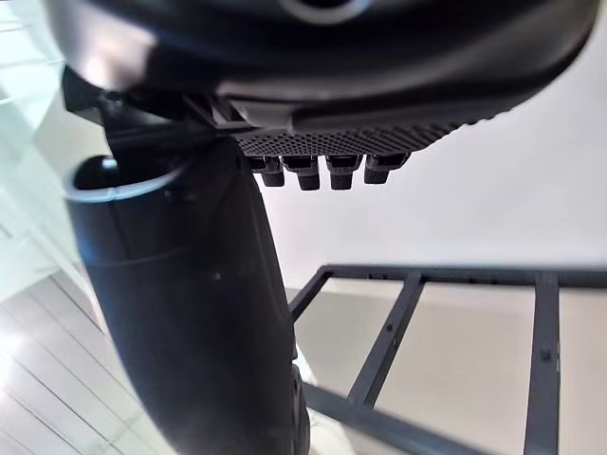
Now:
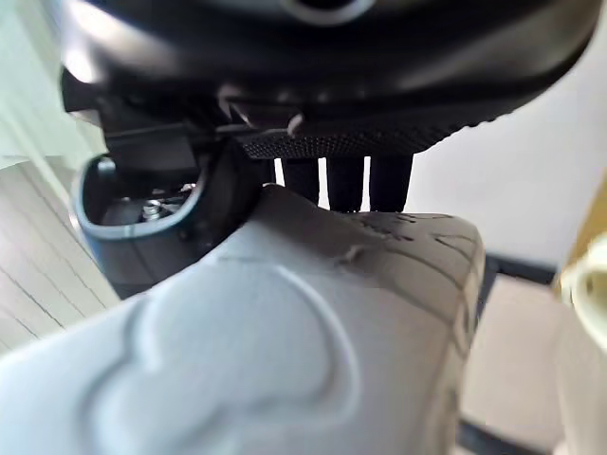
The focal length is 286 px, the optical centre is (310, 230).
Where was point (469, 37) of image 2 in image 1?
on the gripper
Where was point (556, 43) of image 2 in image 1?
on the gripper
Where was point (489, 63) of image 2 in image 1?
on the gripper
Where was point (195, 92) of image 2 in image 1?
on the gripper
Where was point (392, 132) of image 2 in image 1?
on the gripper
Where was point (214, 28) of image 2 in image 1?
on the gripper
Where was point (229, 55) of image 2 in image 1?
on the gripper
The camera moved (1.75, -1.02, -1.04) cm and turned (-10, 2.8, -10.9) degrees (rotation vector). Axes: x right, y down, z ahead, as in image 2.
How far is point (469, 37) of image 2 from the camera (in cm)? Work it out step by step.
Match in image 1: it moves with the camera, so can't triangulate
Estimated depth ≈ 4.0 cm
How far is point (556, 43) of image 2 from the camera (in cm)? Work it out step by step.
Match in image 1: it moves with the camera, so can't triangulate
Estimated depth ≈ 4.2 cm
